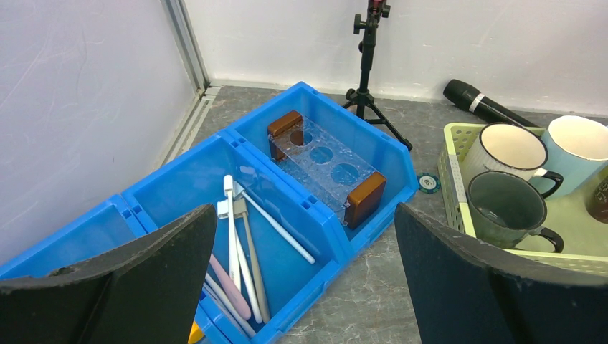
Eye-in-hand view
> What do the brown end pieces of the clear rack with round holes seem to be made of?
They seem to be made of varnished wood.
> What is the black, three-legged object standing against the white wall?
It is a small tripod stand.
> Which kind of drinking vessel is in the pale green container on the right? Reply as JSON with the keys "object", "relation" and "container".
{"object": "mugs", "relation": "in", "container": "pale green container"}
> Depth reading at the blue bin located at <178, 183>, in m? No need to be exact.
0.42m
